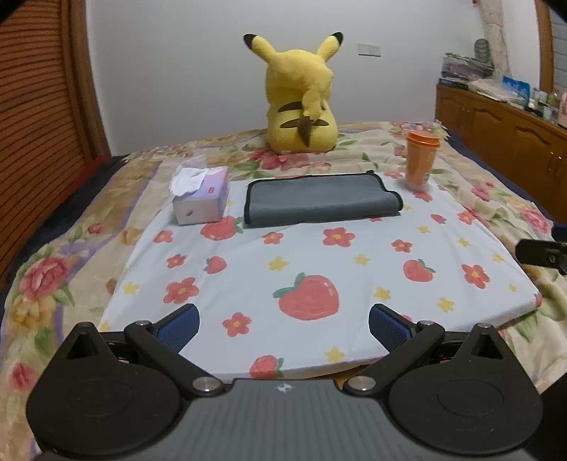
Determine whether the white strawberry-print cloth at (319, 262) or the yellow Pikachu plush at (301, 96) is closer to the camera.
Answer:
The nearer one is the white strawberry-print cloth.
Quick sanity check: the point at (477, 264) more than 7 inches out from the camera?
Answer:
Yes
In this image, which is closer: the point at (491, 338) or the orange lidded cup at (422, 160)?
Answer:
The point at (491, 338) is closer to the camera.
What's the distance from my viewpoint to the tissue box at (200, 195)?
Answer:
It's roughly 17.9 inches from the lens.
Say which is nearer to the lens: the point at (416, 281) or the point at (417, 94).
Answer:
The point at (416, 281) is in front.
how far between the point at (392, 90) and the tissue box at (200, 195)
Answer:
Somewhere around 70.8 inches.
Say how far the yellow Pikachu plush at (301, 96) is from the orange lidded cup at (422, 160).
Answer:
About 16.5 inches apart.
